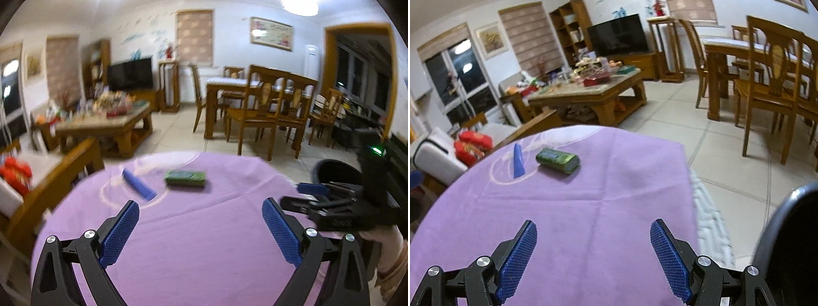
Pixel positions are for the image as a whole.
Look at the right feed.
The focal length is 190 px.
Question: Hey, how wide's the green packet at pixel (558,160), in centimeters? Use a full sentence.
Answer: In reality, the green packet at pixel (558,160) is 3.3 centimeters wide.

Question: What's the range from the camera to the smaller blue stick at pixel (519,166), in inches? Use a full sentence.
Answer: The range from the camera to the smaller blue stick at pixel (519,166) is 12.8 inches.

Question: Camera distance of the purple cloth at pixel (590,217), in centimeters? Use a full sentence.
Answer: In camera coordinates, the purple cloth at pixel (590,217) has a depth of 20.1 centimeters.

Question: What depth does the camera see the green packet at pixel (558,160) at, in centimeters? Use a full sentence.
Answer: From the viewpoint of this photo, the green packet at pixel (558,160) is 27.2 centimeters away.

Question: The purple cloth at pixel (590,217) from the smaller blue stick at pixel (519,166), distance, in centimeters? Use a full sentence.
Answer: The straight-line distance between the purple cloth at pixel (590,217) and the smaller blue stick at pixel (519,166) is 19.2 centimeters.

